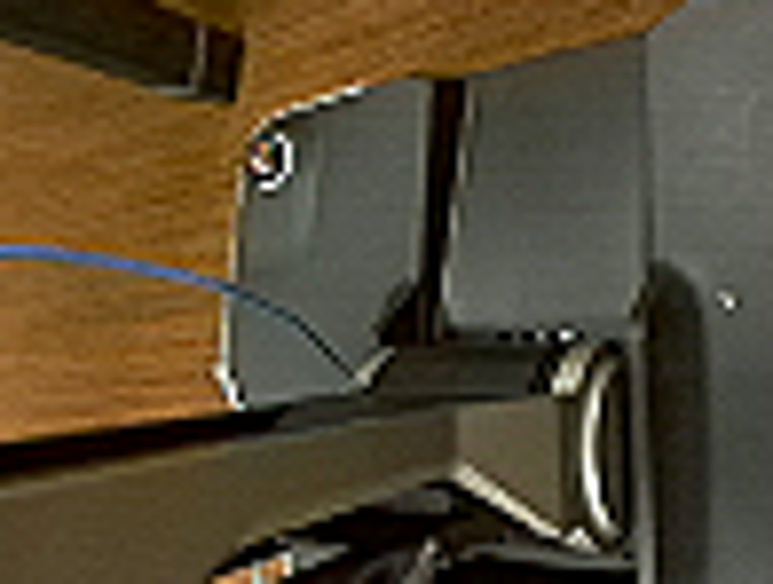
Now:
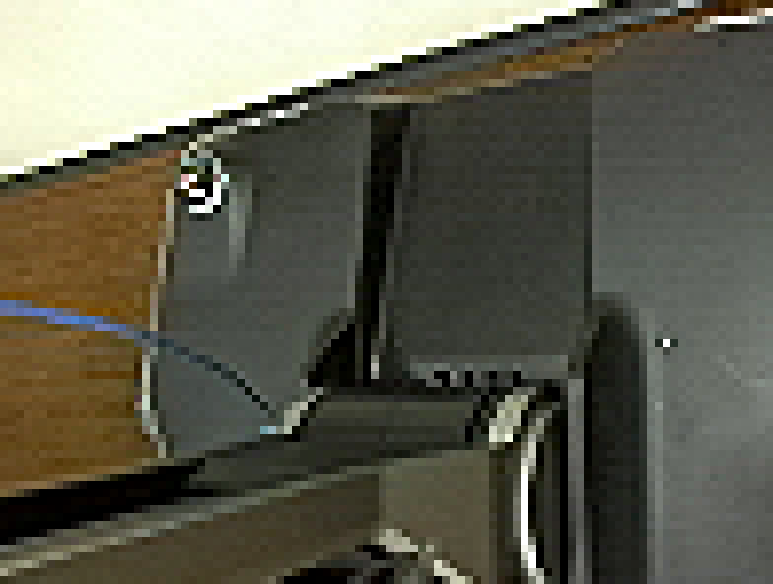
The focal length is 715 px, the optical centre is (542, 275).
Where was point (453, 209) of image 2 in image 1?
[511, 177]
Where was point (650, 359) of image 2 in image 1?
[711, 318]
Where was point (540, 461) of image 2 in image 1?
[603, 412]
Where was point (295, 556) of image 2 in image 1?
[379, 483]
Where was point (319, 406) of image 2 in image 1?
[389, 366]
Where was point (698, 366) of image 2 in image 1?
[758, 323]
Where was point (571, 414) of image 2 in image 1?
[633, 368]
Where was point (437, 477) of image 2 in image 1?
[509, 424]
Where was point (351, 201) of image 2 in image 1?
[413, 172]
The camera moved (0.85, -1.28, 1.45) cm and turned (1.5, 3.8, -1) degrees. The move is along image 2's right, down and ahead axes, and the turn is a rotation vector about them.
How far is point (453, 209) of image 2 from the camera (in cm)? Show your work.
Same point in image 1: (511, 177)
Lens distortion: small
Corrected for the turn = (511, 177) rotated by (-1.5, -3.8, 1) degrees = (465, 195)
Shift in y = 195 - 209 = -14 px
Pixels from centre = 195 - 275 = -80 px
Depth = (focal length * move down - pixels from centre * move ahead) / shift = (715 * (-1.28) - (-80) * 1.45) / (-14) = (-915.2 - (-116)) / (-14) = -799.2 / (-14) = 57.1 cm
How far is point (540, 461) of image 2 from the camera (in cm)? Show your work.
Same point in image 1: (603, 412)
Lens distortion: small
Corrected for the turn = (603, 412) rotated by (-1.5, -3.8, 1) degrees = (553, 432)
Shift in y = 432 - 461 = -29 px
Pixels from centre = 432 - 275 = 157 px
Depth = (focal length * move down - pixels from centre * move ahead) / shift = (715 * (-1.28) - 157 * 1.45) / (-29) = (-915.2 - 227.65) / (-29) = -1142.85 / (-29) = 39.4 cm
